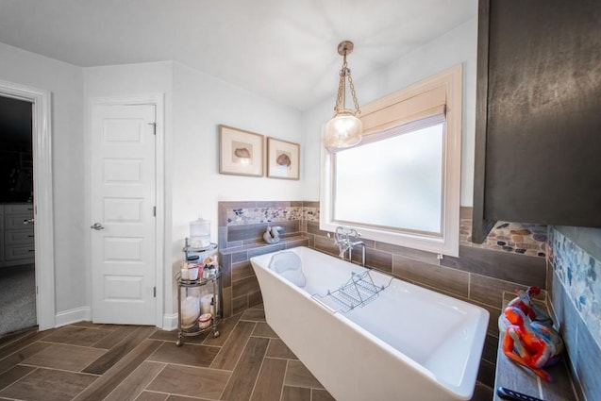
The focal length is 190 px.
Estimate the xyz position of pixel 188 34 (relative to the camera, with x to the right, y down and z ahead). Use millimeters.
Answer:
(-877, -1299, 1511)

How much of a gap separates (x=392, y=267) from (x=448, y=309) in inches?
21.1

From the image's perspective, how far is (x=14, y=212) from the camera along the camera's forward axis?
319 cm

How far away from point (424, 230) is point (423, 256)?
0.23 meters

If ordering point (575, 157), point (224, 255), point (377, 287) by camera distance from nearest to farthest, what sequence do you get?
point (575, 157)
point (377, 287)
point (224, 255)

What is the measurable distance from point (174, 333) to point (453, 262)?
245cm

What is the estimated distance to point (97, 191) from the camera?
1869 mm

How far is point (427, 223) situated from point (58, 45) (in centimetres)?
345

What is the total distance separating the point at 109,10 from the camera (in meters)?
1.31

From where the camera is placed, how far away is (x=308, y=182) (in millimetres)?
2712

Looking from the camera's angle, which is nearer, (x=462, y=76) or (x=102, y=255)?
(x=462, y=76)

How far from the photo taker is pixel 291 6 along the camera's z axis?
4.17 ft

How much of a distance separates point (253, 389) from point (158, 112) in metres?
2.38

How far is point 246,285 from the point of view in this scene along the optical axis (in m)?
2.12

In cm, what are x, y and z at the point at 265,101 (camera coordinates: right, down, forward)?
(-44, -125, 243)

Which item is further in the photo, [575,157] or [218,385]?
[218,385]

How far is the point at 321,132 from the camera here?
2.52m

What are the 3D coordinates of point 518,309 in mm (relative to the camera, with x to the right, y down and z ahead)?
(1013, 504, 893)

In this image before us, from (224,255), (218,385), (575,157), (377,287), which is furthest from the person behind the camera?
(224,255)

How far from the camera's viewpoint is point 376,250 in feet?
6.14

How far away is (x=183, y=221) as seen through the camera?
189 centimetres

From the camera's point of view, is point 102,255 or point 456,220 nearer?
point 456,220

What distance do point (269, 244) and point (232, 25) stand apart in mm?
2012
